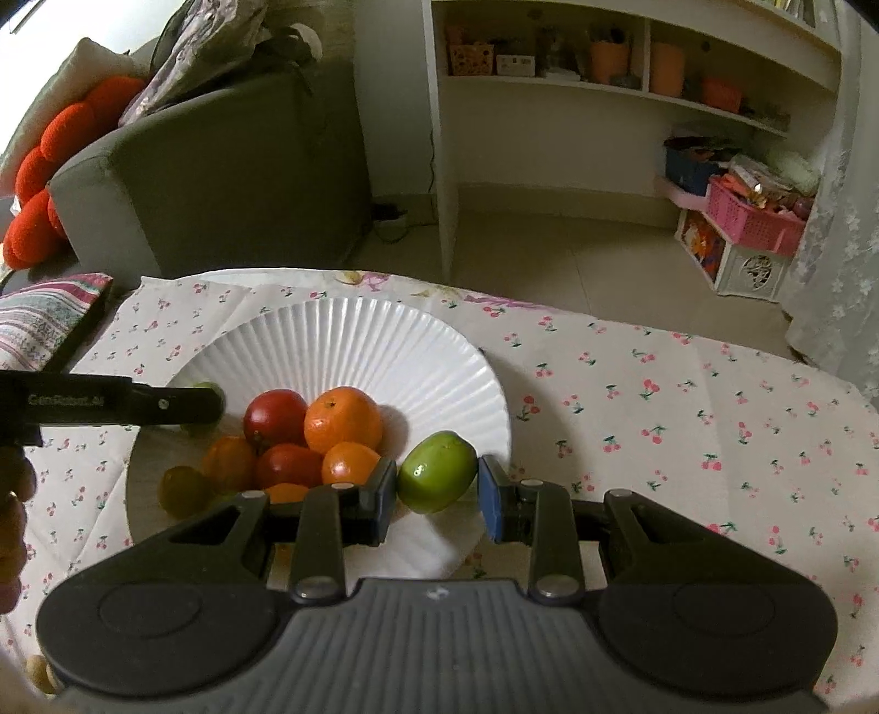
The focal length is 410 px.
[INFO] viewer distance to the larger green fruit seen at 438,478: 5.2 inches
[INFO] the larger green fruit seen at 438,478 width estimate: 1.2 inches
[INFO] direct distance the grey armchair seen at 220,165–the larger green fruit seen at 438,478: 21.1 inches
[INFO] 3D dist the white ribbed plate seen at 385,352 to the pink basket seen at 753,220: 36.6 inches
